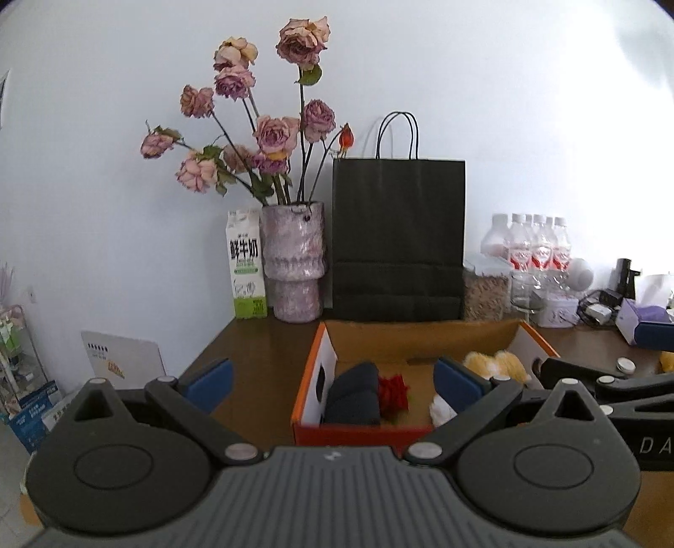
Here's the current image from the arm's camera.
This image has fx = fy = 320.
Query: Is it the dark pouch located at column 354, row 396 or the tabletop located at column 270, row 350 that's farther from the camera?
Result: tabletop
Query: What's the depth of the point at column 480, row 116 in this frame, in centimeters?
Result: 57.8
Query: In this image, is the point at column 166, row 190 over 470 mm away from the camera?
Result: yes
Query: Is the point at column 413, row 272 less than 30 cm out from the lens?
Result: no
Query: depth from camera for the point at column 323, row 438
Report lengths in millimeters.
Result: 265
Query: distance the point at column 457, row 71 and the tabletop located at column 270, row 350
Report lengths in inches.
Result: 28.0
